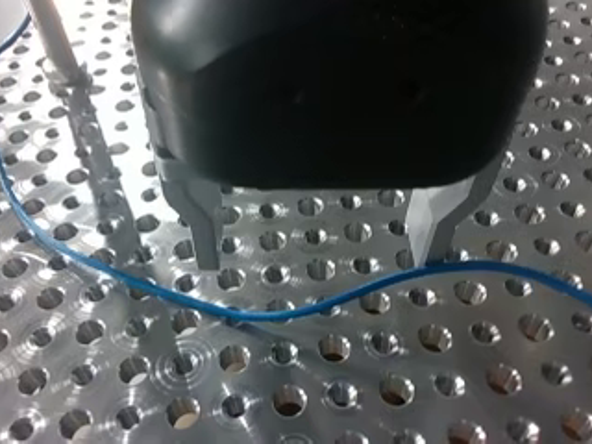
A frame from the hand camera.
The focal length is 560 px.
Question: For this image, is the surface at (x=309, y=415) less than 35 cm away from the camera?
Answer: yes

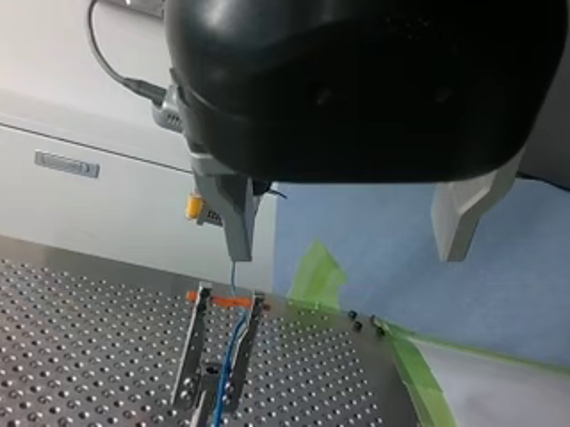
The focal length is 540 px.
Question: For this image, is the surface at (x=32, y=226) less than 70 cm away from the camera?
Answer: no

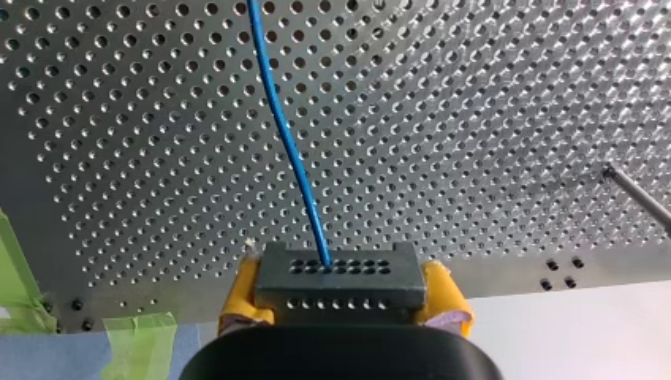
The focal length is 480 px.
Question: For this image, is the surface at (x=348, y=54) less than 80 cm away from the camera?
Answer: yes

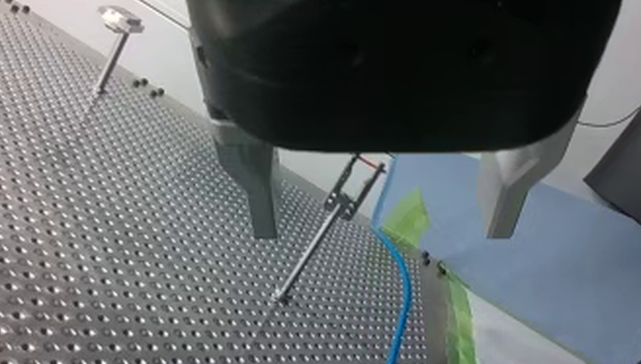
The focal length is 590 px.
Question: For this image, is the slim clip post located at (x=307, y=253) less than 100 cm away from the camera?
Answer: yes

